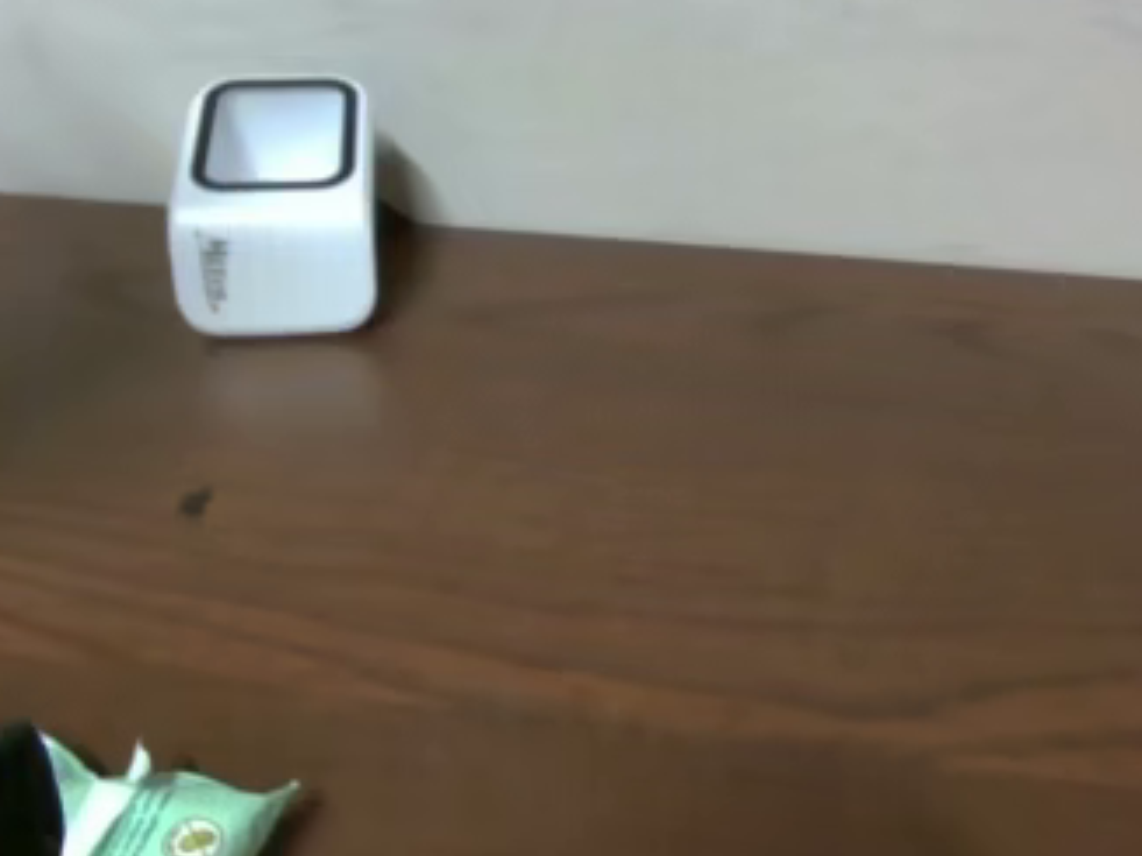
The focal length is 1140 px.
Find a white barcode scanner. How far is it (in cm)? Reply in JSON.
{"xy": [274, 204], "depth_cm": 48.7}
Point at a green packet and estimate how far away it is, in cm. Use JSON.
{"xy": [165, 840], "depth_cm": 25.4}
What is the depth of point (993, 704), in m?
0.332
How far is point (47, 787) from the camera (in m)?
0.094
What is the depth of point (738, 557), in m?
0.388
